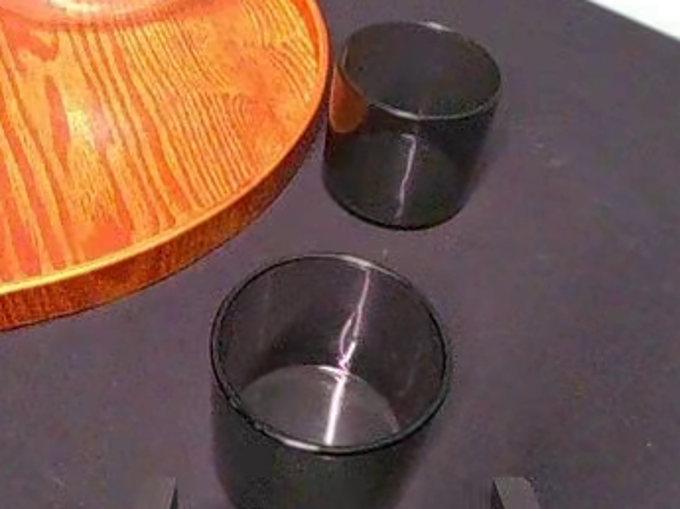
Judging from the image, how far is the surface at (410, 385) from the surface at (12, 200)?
Estimated: 17.7 cm.
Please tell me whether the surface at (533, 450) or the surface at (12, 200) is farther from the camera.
The surface at (12, 200), I'd say.
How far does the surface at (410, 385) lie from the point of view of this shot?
Roughly 24.5 cm.
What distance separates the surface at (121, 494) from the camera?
It's roughly 23.2 cm from the lens.
